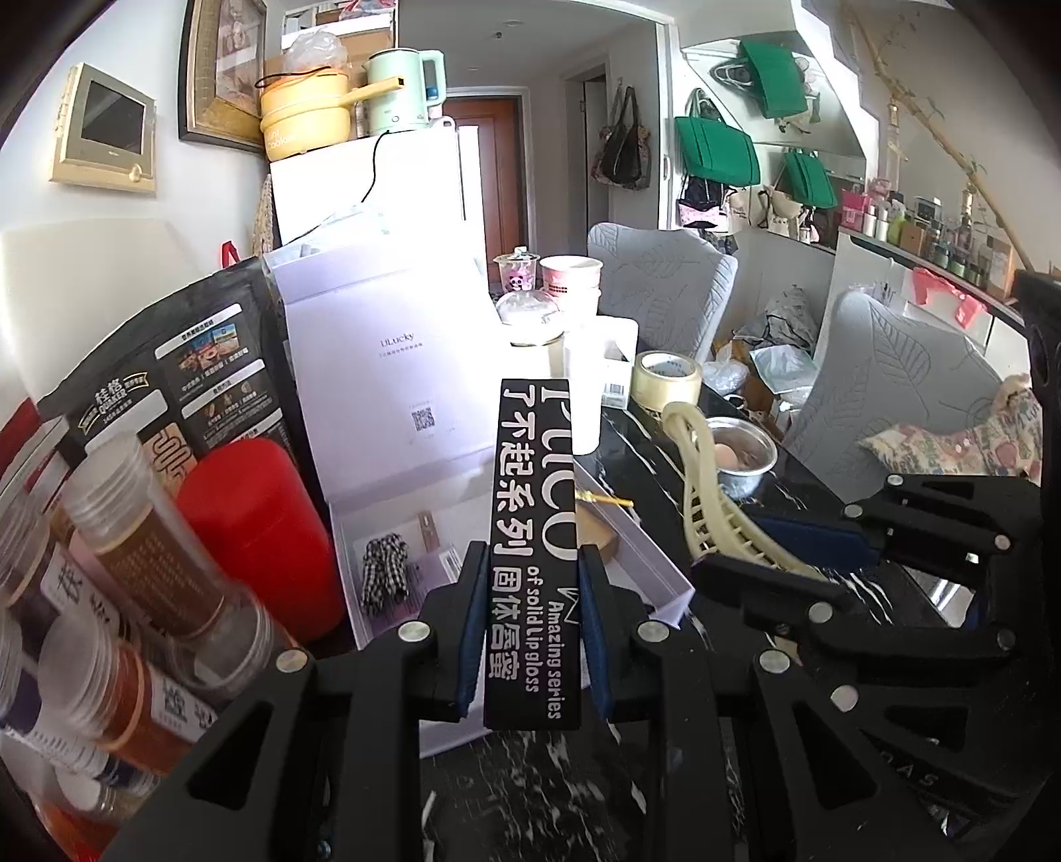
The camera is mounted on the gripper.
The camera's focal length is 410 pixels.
need width of the long black lip gloss box at pixel (534, 531)
[A] 2.5 cm
[B] 1.2 cm
[A]
What is the depth value of the crowded black marble table at pixel (664, 465)?
[A] 89.7 cm
[B] 44.5 cm
[B]
how far away is the open white gift box at pixel (398, 372) from the camera in this shot
[A] 183.1 cm
[B] 108.1 cm
[C] 37.6 cm
[D] 63.8 cm
[C]
How far off is the long black lip gloss box at pixel (534, 531) from whoever took this picture?
[A] 8.0 cm
[B] 11.5 cm
[B]
Kindly provide the distance between the open white gift box at pixel (398, 372) and the red canister at pixel (256, 531).
[A] 21.4 cm
[B] 46.8 cm
[A]
